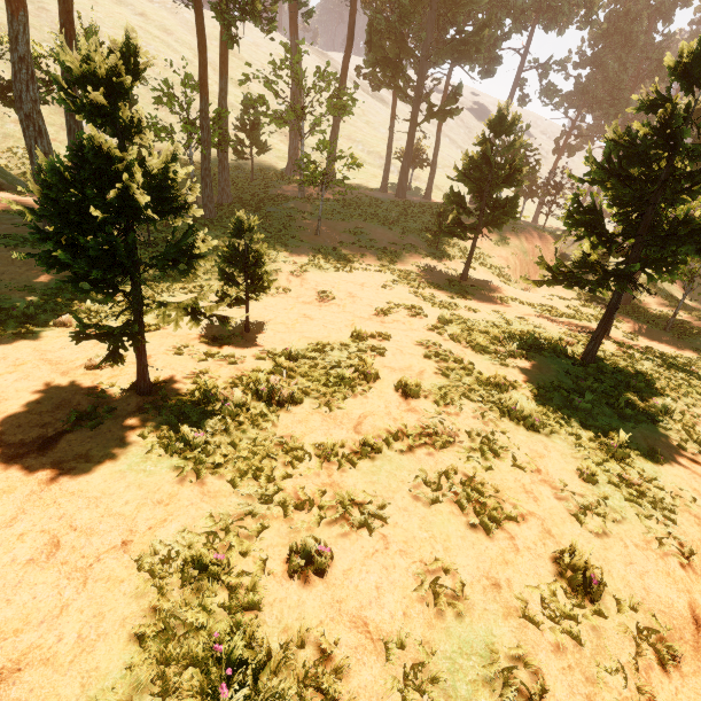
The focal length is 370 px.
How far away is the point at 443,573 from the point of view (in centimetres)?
513

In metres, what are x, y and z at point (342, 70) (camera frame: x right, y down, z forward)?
(-0.63, -22.01, 28.92)

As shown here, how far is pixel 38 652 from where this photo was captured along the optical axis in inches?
141

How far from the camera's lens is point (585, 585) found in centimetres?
536

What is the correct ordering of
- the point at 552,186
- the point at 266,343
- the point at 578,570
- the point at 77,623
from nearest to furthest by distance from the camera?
the point at 77,623, the point at 578,570, the point at 266,343, the point at 552,186

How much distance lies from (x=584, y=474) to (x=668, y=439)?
3.88 m

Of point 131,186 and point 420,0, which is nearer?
point 131,186

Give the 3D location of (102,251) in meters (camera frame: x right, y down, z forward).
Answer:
(-3.81, -1.52, 5.66)

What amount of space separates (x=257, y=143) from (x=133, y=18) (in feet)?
132

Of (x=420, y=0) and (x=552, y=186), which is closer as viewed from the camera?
(x=420, y=0)

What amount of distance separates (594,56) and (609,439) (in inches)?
1893

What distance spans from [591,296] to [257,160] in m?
31.3

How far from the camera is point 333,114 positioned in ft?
82.0

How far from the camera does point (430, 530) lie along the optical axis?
5.70 meters

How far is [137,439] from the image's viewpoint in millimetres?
6562

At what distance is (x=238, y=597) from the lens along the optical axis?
4302 millimetres

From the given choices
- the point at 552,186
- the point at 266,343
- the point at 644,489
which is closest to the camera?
the point at 644,489

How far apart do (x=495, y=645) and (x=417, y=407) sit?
15.6ft

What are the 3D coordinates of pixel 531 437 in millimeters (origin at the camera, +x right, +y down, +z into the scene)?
(4085, 1967, 8263)

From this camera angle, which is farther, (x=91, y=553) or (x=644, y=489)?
(x=644, y=489)

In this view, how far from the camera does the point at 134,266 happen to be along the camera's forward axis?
6.88m

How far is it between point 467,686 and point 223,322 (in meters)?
6.54

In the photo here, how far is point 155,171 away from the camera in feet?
19.1
